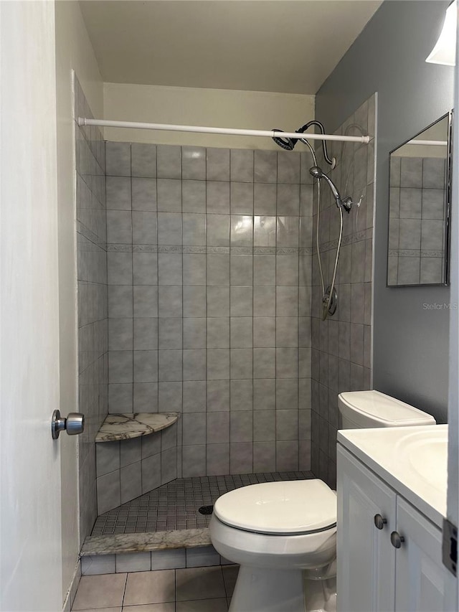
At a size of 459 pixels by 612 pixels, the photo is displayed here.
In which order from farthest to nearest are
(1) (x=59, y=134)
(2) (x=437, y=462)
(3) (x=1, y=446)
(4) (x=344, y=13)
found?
(4) (x=344, y=13) > (1) (x=59, y=134) > (2) (x=437, y=462) > (3) (x=1, y=446)

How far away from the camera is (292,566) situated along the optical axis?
1.48m

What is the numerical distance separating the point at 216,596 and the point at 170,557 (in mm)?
284

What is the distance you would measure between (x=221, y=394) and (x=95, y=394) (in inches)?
35.0

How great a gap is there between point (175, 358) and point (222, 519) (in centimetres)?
140

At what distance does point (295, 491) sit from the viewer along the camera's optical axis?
5.72 feet

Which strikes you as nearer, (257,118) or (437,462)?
(437,462)

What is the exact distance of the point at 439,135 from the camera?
1.53 m

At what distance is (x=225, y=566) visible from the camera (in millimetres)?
2037

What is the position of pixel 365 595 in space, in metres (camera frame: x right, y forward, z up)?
(0.32, 1.04, -0.69)

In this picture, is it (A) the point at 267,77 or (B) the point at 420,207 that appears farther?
(A) the point at 267,77

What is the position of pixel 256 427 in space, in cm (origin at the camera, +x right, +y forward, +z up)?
(18, 295, -82)

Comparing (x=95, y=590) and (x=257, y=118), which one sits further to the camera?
(x=257, y=118)

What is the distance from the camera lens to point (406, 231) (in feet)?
5.69

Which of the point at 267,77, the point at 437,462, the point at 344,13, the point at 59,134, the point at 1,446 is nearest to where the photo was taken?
the point at 1,446

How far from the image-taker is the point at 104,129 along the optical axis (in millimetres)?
2721

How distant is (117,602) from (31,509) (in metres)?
1.41

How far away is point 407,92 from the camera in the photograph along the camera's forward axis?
175 centimetres

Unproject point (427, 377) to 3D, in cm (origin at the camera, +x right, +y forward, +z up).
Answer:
(73, 161, -27)

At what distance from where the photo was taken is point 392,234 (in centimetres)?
184

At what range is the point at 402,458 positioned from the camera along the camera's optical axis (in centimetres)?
104

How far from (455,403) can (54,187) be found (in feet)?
2.80

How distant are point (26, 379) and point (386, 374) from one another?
1605mm
